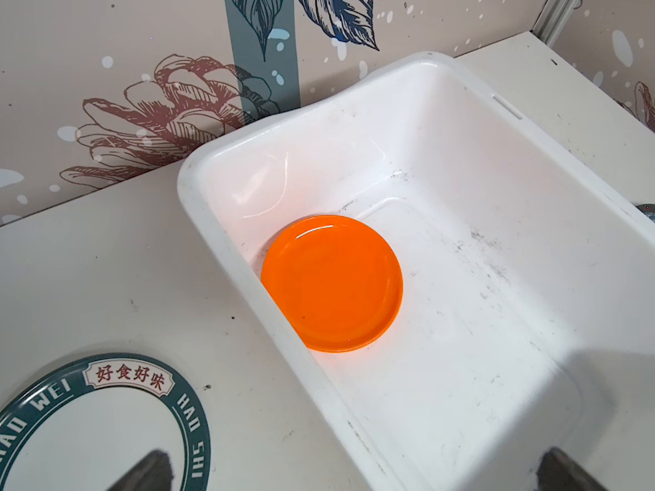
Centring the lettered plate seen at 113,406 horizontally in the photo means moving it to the right.
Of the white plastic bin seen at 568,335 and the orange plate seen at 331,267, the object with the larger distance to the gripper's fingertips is the white plastic bin.
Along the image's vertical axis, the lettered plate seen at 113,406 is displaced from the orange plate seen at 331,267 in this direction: down.
